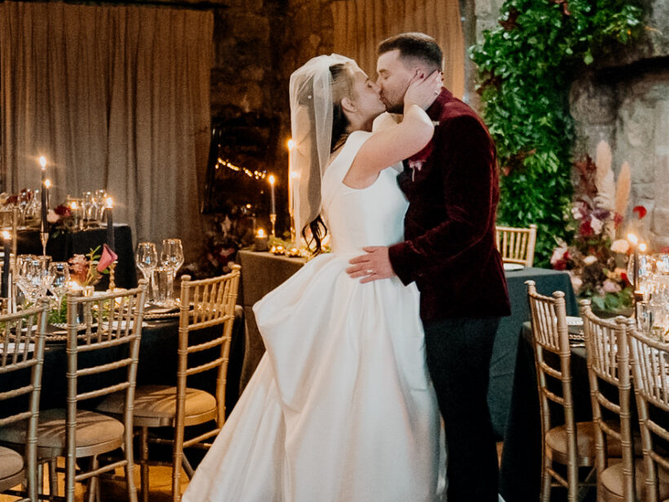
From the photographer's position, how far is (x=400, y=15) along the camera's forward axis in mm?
10263

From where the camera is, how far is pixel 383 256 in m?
4.01

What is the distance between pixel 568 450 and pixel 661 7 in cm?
381

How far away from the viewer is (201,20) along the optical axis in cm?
1174

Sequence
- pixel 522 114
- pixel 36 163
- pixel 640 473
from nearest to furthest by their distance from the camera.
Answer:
pixel 640 473, pixel 522 114, pixel 36 163

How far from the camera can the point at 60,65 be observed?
10909 millimetres

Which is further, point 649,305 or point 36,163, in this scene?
point 36,163

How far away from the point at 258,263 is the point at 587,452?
85.7 inches

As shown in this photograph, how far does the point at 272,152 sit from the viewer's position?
38.5 feet

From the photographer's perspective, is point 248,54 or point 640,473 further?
point 248,54

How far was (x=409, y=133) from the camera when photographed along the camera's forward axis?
159 inches

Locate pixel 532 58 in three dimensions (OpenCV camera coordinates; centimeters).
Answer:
(120, -118, 760)

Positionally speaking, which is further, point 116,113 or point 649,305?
point 116,113

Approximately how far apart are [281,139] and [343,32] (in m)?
1.32

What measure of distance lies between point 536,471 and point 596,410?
884 millimetres

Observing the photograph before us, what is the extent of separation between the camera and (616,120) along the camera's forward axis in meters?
7.71

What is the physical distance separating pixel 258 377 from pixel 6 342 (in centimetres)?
87

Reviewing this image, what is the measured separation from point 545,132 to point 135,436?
3447mm

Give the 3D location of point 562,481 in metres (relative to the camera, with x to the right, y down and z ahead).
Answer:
(0.76, 0.77, 4.25)

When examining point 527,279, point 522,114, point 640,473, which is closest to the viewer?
point 640,473

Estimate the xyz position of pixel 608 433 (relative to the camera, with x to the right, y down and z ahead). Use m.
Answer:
(0.84, 0.56, 3.89)

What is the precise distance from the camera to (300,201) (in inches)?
189

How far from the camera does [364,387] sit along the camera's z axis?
4.04 meters
